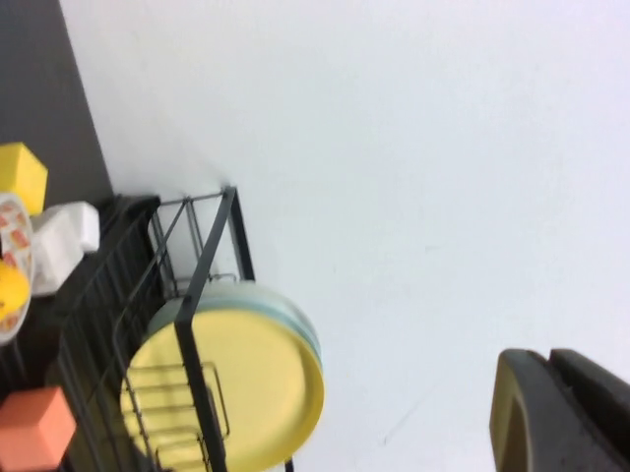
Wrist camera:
Could you estimate how far the surface at x=126, y=417 is from the camera? Use a full sentence.
The surface at x=126, y=417 appears at a camera distance of 56.2 centimeters.

Find the depth of the surface at x=295, y=85. Use a full sentence.
The distance from the camera to the surface at x=295, y=85 is 64.9 centimeters.

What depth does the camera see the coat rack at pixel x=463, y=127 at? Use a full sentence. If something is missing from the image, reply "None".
None

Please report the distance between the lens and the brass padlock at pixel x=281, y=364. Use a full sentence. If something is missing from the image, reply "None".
None

Let me know the depth of the rack at pixel x=212, y=256. Use a full sentence. If something is missing from the image, reply "None".
Relative to the camera, the rack at pixel x=212, y=256 sits at a depth of 50.9 centimeters.

